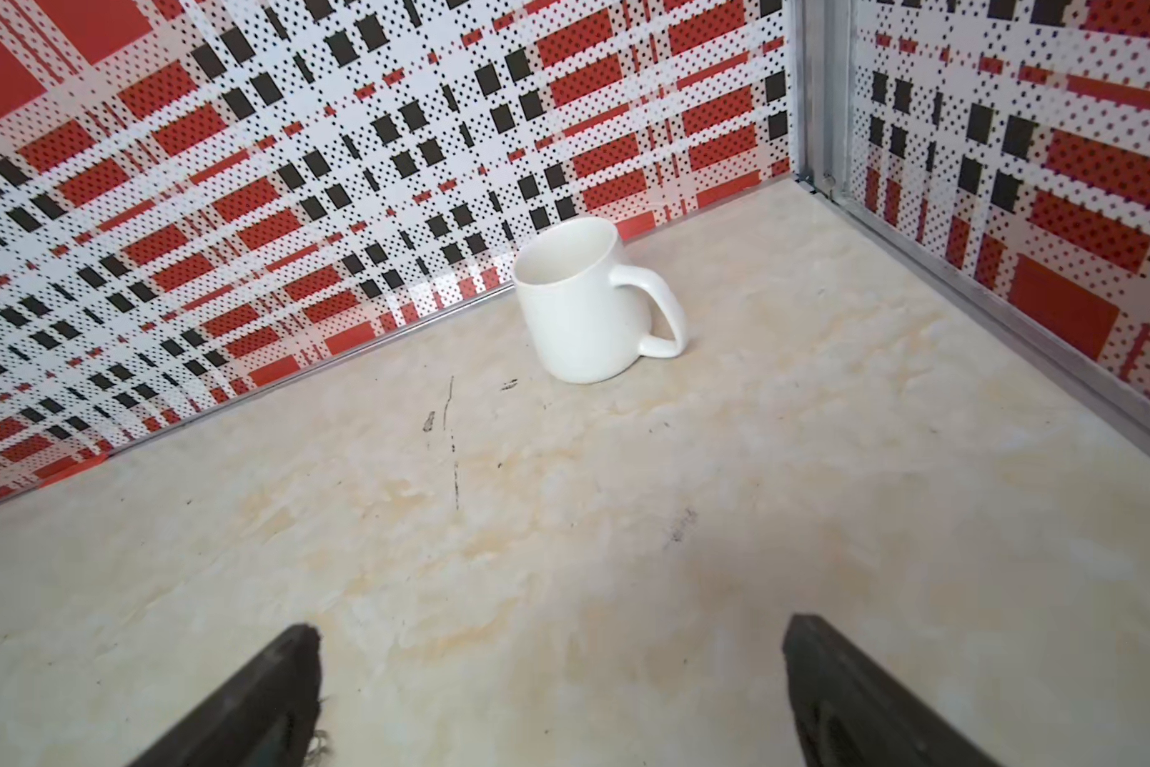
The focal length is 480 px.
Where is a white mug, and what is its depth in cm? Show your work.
Location: (582, 302)
Edges: (572, 219), (623, 371)
Size in the image = sqrt((623 - 572)**2 + (371 - 219)**2) = 160 px
Physical size ~ 11.2 cm
Distance from the camera = focal length * physical size / size in the image = 480 * 11.2 / 160 = 33.6 cm
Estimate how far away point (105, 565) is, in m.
0.445
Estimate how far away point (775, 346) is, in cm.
32.5
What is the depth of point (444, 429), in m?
0.396
